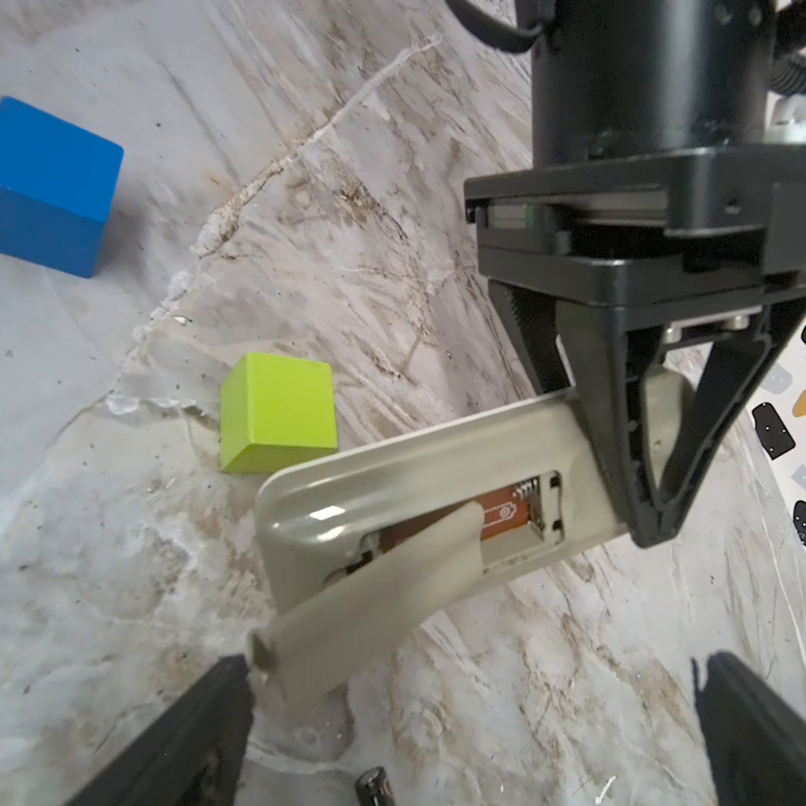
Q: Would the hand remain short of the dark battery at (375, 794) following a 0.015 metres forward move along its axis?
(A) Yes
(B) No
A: A
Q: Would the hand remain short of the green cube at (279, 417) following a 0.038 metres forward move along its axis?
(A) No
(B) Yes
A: B
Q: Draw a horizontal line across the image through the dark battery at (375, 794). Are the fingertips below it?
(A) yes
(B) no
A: B
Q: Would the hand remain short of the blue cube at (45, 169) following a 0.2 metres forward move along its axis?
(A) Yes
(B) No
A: B
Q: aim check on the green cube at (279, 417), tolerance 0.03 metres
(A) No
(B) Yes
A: A
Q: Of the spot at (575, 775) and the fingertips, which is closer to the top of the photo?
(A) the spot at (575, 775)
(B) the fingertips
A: B
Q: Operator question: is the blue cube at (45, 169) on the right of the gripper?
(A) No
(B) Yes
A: A
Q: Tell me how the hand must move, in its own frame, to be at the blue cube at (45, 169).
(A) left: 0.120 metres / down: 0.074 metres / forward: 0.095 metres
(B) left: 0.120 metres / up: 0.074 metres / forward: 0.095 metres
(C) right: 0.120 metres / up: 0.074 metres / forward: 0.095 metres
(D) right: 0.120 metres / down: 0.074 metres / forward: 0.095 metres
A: B
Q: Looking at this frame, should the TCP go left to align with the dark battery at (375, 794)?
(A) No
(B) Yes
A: B
